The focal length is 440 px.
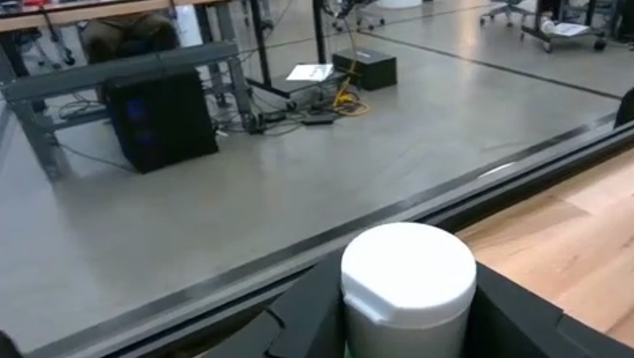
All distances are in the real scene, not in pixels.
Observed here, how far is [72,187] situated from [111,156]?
355mm

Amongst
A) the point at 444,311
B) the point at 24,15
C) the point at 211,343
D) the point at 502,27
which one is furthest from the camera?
the point at 502,27

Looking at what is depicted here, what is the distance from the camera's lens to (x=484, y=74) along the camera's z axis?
3.347m

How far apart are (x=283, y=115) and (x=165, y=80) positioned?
2.735 ft

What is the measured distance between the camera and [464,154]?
227.4 centimetres

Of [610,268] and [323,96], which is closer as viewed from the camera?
[610,268]

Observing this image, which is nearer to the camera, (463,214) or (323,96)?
(463,214)

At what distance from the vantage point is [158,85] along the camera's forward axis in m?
2.398

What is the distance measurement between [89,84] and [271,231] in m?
1.330

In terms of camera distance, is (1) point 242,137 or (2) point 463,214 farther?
(1) point 242,137

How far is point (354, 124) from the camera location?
2.789m

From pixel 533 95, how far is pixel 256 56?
2099 millimetres

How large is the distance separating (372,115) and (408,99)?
1.156 feet

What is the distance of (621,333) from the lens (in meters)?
0.245

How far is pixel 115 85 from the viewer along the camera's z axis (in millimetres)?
2337

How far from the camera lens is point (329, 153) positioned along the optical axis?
248.5 centimetres

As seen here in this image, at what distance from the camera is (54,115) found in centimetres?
269.3

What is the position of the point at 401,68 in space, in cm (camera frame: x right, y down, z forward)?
(72.6, -94.3, 372.2)

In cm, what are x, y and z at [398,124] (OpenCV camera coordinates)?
(51.6, -33.7, 272.4)

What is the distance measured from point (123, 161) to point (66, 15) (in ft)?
2.711

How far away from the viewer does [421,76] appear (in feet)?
11.447

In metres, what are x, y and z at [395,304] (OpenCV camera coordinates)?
(0.014, 0.022, 0.076)

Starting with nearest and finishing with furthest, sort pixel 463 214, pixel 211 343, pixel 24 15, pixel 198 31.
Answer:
pixel 211 343
pixel 463 214
pixel 24 15
pixel 198 31
